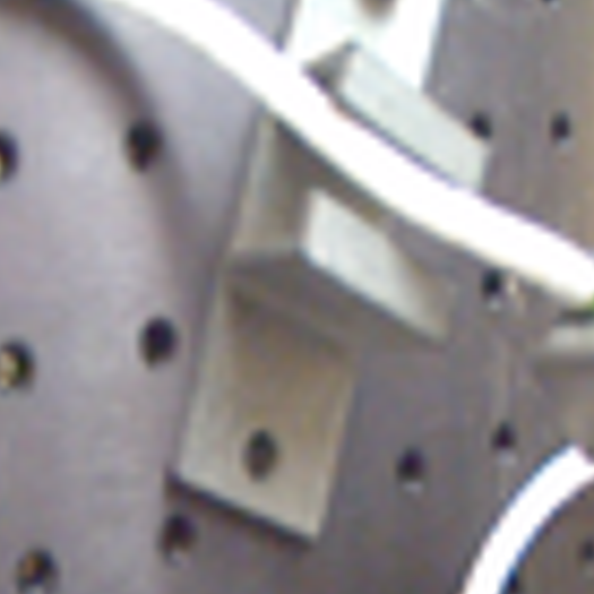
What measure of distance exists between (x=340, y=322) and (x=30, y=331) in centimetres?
5.0

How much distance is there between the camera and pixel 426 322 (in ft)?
0.452

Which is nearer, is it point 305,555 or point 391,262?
point 391,262

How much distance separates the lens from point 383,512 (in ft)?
0.549

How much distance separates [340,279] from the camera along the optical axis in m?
0.132

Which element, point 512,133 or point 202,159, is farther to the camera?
point 512,133

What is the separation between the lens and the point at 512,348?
7.28 inches

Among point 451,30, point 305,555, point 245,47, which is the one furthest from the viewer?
point 451,30

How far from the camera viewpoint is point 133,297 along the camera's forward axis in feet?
0.472

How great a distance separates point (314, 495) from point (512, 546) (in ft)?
0.164

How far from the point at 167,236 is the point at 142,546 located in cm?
3.8

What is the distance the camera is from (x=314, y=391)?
0.156 meters

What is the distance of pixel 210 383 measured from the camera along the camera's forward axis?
0.146 meters

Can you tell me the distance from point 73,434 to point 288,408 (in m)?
0.037

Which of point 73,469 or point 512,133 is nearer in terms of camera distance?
point 73,469

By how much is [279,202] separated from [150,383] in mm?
31

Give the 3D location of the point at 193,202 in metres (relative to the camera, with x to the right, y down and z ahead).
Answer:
(-0.017, -0.012, 0.150)

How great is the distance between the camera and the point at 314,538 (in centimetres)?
15.9

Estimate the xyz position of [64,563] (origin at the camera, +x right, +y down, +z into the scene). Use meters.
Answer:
(-0.037, 0.031, 0.136)

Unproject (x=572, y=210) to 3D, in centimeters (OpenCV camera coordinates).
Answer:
(6.1, -1.5, 19.6)

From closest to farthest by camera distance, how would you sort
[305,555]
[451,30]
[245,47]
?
[245,47]
[305,555]
[451,30]

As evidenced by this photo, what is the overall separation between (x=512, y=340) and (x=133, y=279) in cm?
8.2

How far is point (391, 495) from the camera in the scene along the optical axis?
0.168 meters
